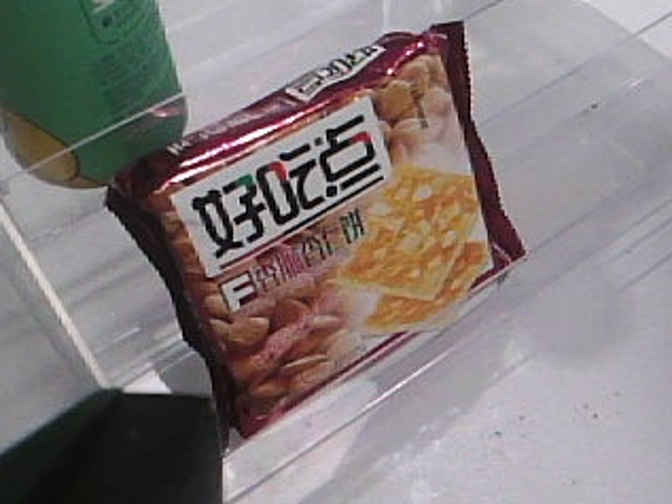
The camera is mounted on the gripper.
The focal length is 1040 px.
How far does the point at (552, 104) lie from the point of view of this shot? No need to be exact.
=> 545 millimetres
quick q: the point at (365, 464) farther from cam than the point at (51, 477)?
=> yes
Of the point at (98, 414) and the point at (605, 382), which is a longer way from the camera?
=> the point at (605, 382)
I need to know: is the point at (575, 488) over 200 millimetres from the camera?
=> yes
The point at (397, 140) is how far from the camera? No need to be exact.
=> 388 millimetres
